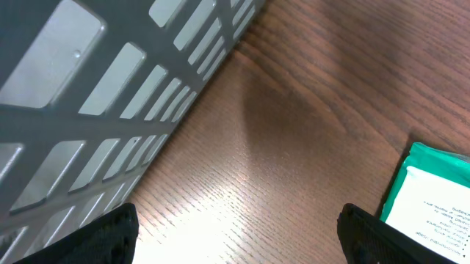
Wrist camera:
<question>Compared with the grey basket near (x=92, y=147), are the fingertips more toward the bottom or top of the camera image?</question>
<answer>bottom</answer>
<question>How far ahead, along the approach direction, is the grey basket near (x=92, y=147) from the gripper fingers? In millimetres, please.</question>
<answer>26 millimetres</answer>
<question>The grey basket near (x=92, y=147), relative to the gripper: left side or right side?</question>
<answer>left</answer>
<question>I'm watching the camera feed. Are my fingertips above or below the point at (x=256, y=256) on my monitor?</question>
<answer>above</answer>
